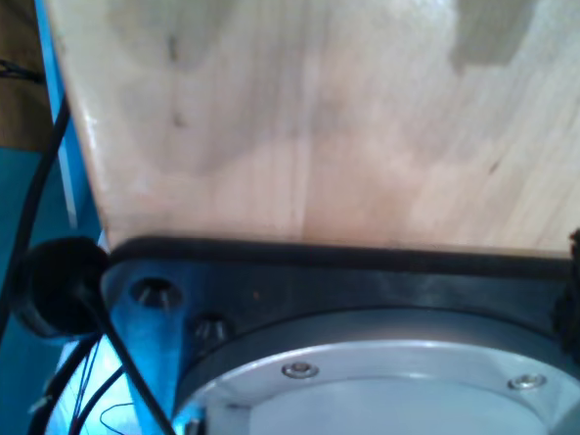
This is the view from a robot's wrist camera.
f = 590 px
* **the metal flange at 381,375 depth from viewpoint (centimetres):** 13.8
* **est. distance the metal flange at 381,375 to the black base plate at 363,281 (centimetres):** 2.3
* **the spot at pixel 195,85 camera distance (centimetres):** 10.5
* **real distance the spot at pixel 269,266 to the spot at pixel 270,85 (centimetres):** 4.4
* **the black base plate at 363,281 depth (centimetres):** 13.6
* **camera range to the spot at pixel 270,85 (centimetres):** 10.5
* **measured depth of the spot at pixel 382,76 (centimetres):** 10.3
* **sensor-to-spot at pixel 269,266 distance (centimetres):** 13.3
